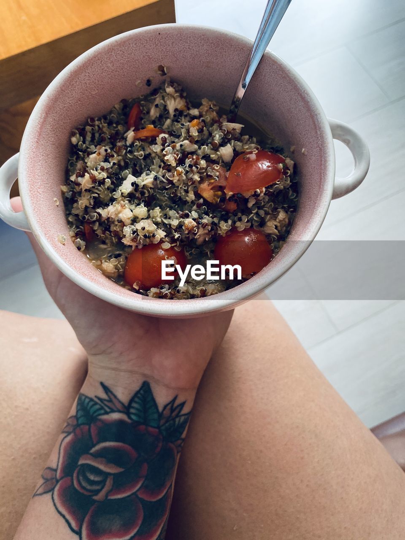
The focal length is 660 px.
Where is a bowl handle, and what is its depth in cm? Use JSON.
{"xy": [356, 154], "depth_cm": 29.2}
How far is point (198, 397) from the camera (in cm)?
34.5
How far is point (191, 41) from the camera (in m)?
0.302
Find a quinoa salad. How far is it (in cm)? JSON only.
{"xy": [175, 192], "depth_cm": 29.9}
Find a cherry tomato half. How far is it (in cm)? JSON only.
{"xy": [150, 264], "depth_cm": 29.2}
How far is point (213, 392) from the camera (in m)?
0.344
